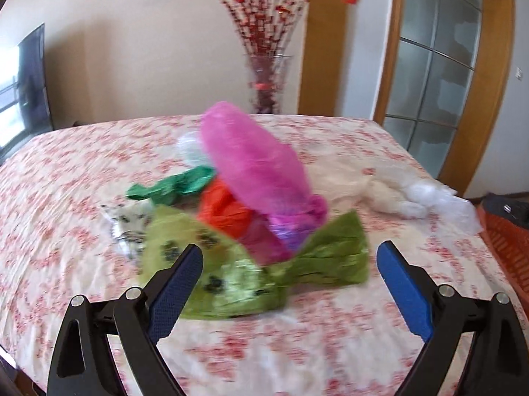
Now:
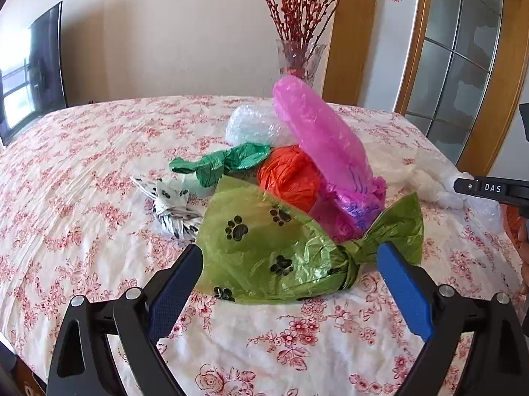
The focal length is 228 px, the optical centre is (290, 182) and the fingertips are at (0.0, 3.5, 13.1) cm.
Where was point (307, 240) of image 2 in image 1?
[234, 263]
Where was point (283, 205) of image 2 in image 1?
[211, 230]
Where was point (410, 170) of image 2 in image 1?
[366, 181]
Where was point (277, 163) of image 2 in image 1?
[215, 188]
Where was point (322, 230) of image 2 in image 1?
[249, 253]
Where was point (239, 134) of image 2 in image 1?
[190, 158]
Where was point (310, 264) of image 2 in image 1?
[238, 284]
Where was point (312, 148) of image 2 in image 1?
[233, 174]
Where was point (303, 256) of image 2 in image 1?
[230, 277]
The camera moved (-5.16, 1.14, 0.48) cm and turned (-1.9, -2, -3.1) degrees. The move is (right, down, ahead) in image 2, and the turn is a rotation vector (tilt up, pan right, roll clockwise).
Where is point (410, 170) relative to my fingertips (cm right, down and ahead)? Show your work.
Match in image 1: (366, 181)
Lens distortion: too large to triangulate
Estimated depth ≈ 26.5 cm
Right of the camera ≈ 15.4 cm
Down from the camera ≈ -1.6 cm
From the fingertips = (right, down, depth) − fingertips = (15.4, -1.6, 26.5) − (0.0, 3.5, 13.1) = (15.4, -5.1, 13.4) cm
Between the fingers? no
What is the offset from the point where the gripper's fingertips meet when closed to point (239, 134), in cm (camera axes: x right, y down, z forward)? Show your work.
Match in image 1: (190, 158)
Lens distortion: too large to triangulate
Estimated depth ≈ 24.2 cm
Right of the camera ≈ -5.6 cm
Down from the camera ≈ -5.3 cm
From the fingertips = (right, down, depth) − fingertips = (-5.6, -5.3, 24.2) − (0.0, 3.5, 13.1) = (-5.6, -8.8, 11.1) cm
Between the fingers? no
